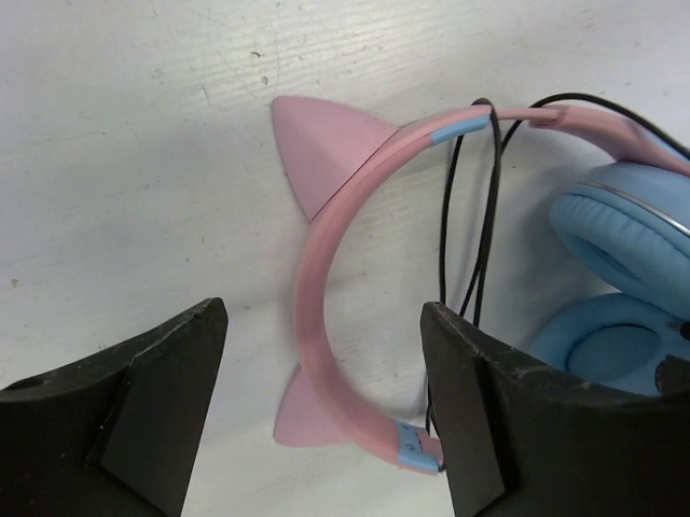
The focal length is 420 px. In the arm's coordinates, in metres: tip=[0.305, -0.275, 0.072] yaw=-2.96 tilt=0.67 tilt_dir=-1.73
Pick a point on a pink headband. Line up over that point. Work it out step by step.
Pink headband: at (318, 280)
Going straight down, the gripper lands at: (308, 286)
Error right in the picture ≈ 0.004 m
Error up in the picture ≈ 0.002 m
Picture right, in the arm's axes = (cos(yaw), sin(yaw)) = (cos(-2.96), sin(-2.96)) = (-0.984, -0.181)
Picture up, in the arm's axes = (-sin(yaw), cos(yaw)) = (0.181, -0.984)
Move = error right · picture right + error up · picture up = 0.004 · (-0.984, -0.181) + 0.002 · (0.181, -0.984) = (-0.004, -0.003) m
Goal = tip + move = (0.305, -0.275) + (-0.004, -0.003) = (0.301, -0.278) m
Distance to move = √((-0.004)² + (-0.003)²) = 0.005 m
Lined up before moving (within 0.02 m)? 0.005 < 0.02, so yes
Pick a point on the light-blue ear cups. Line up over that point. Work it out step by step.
Light-blue ear cups: at (625, 231)
Going straight down, the gripper lands at: (308, 286)
Error right in the picture ≈ 0.116 m
Error up in the picture ≈ 0.024 m
Picture right, in the arm's axes = (cos(yaw), sin(yaw)) = (cos(-2.96), sin(-2.96)) = (-0.984, -0.181)
Picture up, in the arm's axes = (-sin(yaw), cos(yaw)) = (0.181, -0.984)
Move = error right · picture right + error up · picture up = 0.116 · (-0.984, -0.181) + 0.024 · (0.181, -0.984) = (-0.110, -0.045) m
Goal = tip + move = (0.305, -0.275) + (-0.110, -0.045) = (0.195, -0.320) m
Distance to move = √((-0.110)² + (-0.045)²) = 0.119 m
Lined up before moving (within 0.02 m)? 0.119 ≥ 0.02, so no
